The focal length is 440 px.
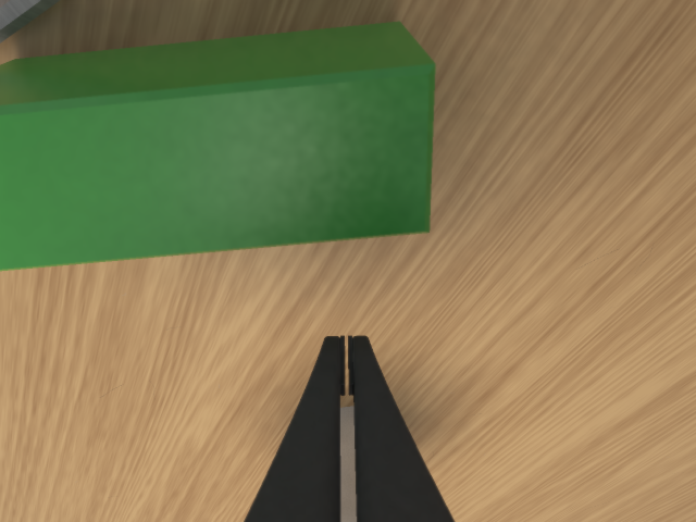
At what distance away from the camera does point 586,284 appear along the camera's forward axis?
0.187 meters

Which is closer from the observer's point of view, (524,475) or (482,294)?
(482,294)

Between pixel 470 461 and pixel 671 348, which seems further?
pixel 470 461

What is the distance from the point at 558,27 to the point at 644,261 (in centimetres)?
10.5

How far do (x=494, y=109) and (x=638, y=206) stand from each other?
0.072 metres

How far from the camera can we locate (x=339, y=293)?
18.5 centimetres

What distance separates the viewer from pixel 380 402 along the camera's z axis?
0.112m

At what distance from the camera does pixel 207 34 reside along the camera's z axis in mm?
125

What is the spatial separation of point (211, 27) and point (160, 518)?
307 mm

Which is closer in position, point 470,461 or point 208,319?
point 208,319

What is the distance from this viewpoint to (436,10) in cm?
12.4

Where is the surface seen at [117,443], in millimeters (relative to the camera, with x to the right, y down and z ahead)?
(-127, 100, 243)

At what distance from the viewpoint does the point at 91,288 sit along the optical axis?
17.8 centimetres

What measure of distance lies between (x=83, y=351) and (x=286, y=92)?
0.571 feet

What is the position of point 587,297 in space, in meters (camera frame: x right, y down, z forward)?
(0.104, 0.016, 0.192)

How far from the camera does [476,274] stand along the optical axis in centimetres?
18.2

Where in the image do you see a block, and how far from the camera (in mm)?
(215, 146), 90 mm

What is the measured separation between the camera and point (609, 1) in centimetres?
12.4
